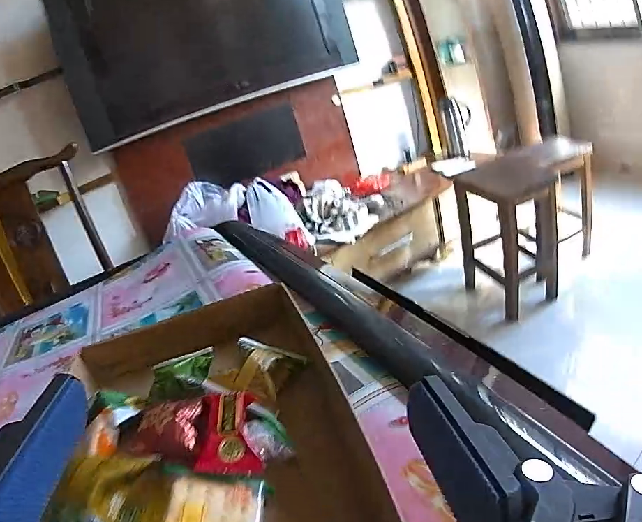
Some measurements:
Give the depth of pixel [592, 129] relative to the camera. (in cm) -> 239.2 centimeters
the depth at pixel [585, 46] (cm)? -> 215.3 centimeters
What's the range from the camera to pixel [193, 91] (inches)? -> 59.1 inches
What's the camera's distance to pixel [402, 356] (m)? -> 0.298 meters
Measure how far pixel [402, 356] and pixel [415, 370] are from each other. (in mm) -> 18 millimeters
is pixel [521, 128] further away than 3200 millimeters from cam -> no
